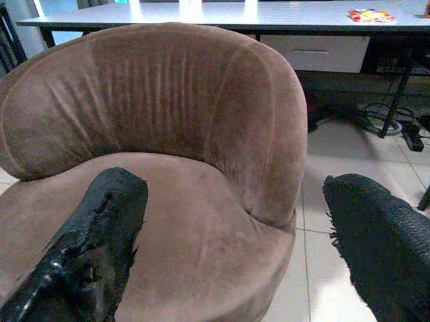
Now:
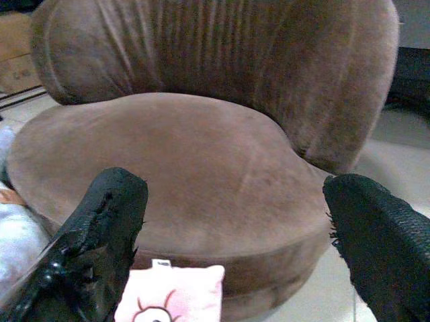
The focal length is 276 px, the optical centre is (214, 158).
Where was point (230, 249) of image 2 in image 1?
[197, 319]
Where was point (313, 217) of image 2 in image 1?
[260, 274]
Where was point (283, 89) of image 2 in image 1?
[227, 154]
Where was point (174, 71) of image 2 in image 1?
[129, 135]
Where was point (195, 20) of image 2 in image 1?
[143, 91]
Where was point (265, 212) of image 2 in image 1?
[221, 280]
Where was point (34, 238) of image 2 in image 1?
out of view
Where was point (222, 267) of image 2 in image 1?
out of view
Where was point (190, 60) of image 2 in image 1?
[143, 125]
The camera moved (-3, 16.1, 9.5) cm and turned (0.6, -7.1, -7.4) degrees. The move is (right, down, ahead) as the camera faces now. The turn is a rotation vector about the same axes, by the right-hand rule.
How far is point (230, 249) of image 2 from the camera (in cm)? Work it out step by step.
In image 1: (197, 319)
Lens distortion: small
With the camera's turn undone = (197, 319) rotated by (-0.6, 7.1, 7.4) degrees = (210, 321)
Disparity in y = 321 − 249 = 72 px
Pixels from centre = 321 − 158 = 163 px
Depth = (focal length × move down − pixels from centre × move ahead) / disparity = (276 × 16.1 − 163 × 9.5) / 72 = (4443.6 − 1548.5) / 72 = 2895.1 / 72 = 40.2 cm
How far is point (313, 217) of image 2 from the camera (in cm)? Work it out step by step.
In image 1: (260, 274)
Lens distortion: small
With the camera's turn undone = (260, 274) rotated by (-0.6, 7.1, 7.4) degrees = (280, 288)
Disparity in y = 288 − 217 = 71 px
Pixels from centre = 288 − 158 = 130 px
Depth = (focal length × move down − pixels from centre × move ahead) / disparity = (276 × 16.1 − 130 × 9.5) / 71 = (4443.6 − 1235) / 71 = 3208.6 / 71 = 45.2 cm
